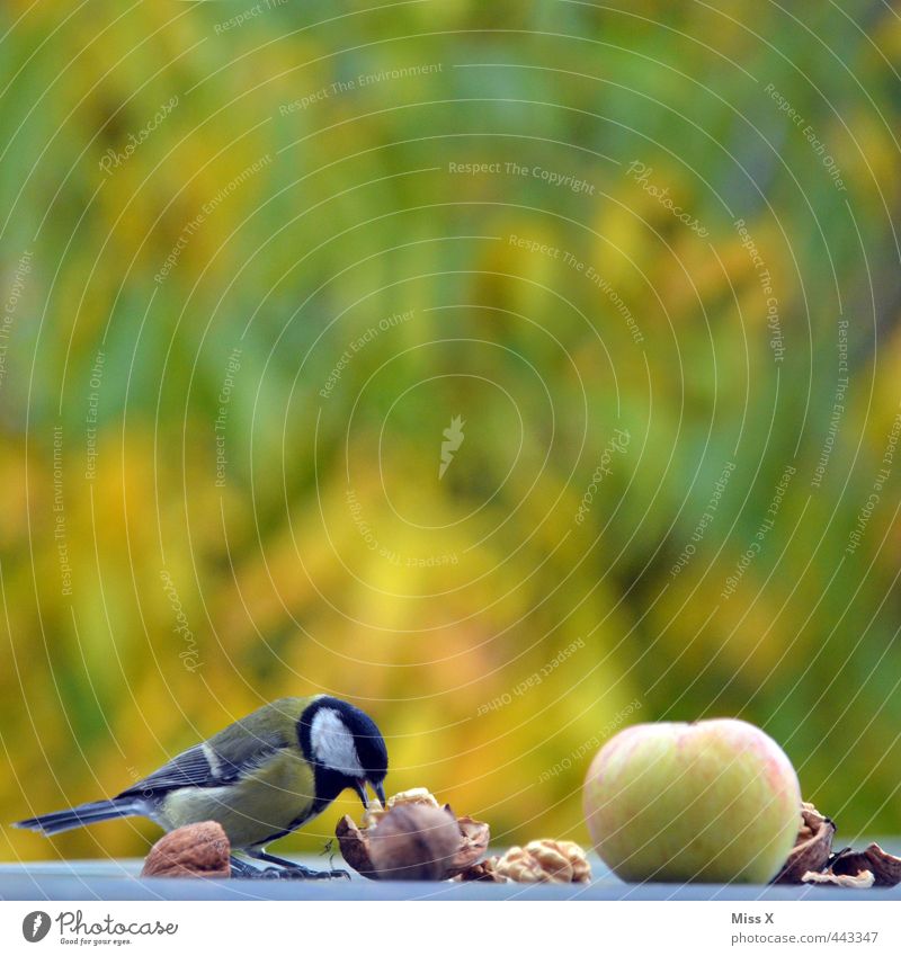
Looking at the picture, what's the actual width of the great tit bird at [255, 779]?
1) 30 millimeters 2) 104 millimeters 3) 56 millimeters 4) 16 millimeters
3
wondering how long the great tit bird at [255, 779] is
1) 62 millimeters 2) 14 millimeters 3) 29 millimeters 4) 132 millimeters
4
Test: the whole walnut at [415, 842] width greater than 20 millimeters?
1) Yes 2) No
1
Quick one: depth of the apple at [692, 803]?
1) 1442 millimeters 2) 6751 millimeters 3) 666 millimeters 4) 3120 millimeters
3
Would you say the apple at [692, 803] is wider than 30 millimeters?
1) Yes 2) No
1
